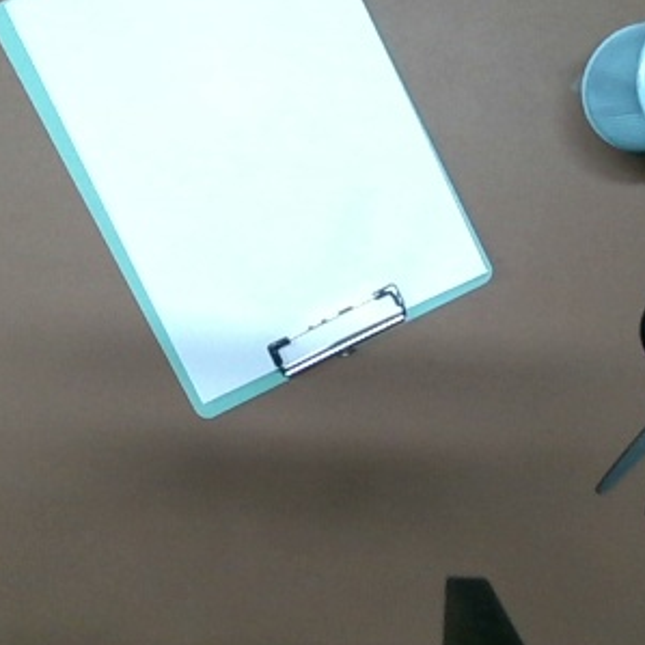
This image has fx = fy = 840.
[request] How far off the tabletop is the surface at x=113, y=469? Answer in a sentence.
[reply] Its height is 0.000 m.
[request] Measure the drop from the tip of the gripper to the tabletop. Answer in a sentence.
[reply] I'd estimate 0.403 m.
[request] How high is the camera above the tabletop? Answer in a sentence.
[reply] It's 0.557 m up.
